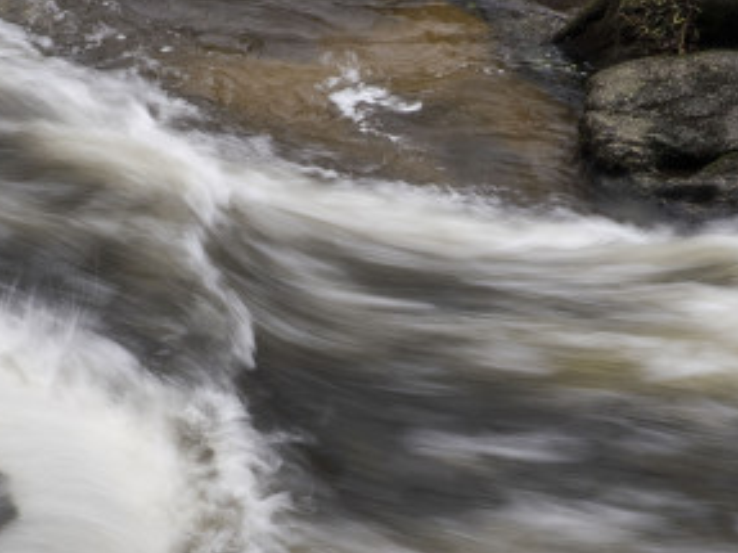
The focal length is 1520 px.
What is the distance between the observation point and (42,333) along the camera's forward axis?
4702 millimetres

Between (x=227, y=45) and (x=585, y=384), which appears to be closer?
(x=585, y=384)

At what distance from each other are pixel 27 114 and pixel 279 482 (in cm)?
263

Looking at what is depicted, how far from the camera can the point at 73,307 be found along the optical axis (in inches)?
190

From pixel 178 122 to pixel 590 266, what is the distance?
1864 mm

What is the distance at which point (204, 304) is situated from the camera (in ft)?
16.3

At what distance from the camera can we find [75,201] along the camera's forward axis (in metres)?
5.48

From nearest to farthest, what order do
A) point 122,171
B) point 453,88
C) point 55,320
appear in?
1. point 55,320
2. point 122,171
3. point 453,88

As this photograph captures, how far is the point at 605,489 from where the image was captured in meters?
4.28

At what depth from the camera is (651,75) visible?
6.37 m

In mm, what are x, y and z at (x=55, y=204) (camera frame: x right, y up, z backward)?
(-1126, 258, -5455)

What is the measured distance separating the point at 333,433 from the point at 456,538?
22.6 inches

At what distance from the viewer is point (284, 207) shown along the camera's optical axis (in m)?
5.81

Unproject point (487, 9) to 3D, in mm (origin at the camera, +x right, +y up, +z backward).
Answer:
(577, 1305, -7452)

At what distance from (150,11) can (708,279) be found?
10.2ft

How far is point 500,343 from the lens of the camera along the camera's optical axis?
16.5 feet

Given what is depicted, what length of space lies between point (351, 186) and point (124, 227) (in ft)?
3.47

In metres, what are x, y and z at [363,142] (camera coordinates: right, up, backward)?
(-0.02, 0.55, -6.32)

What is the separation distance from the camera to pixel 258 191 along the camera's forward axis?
5891mm

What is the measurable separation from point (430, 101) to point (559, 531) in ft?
9.60

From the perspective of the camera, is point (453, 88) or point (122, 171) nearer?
point (122, 171)

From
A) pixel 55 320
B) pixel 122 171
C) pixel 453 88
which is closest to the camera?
pixel 55 320

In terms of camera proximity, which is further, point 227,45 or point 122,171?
point 227,45
